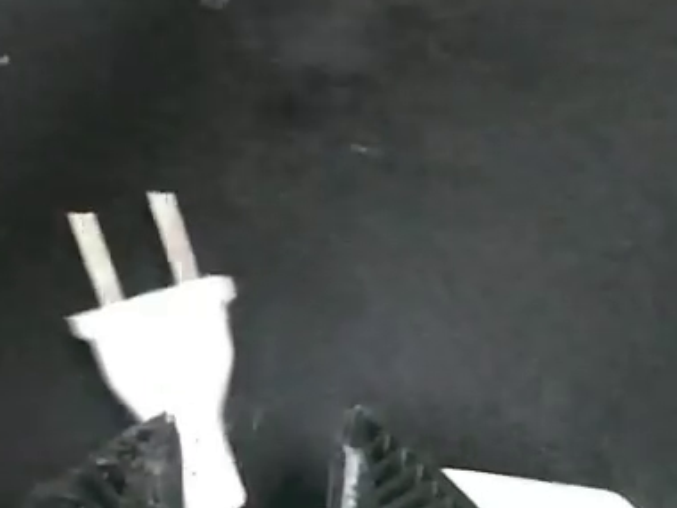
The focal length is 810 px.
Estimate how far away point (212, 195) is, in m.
0.133
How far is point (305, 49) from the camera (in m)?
0.126
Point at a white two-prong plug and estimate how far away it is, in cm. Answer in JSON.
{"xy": [159, 343], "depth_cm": 13.6}
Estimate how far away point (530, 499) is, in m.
0.145
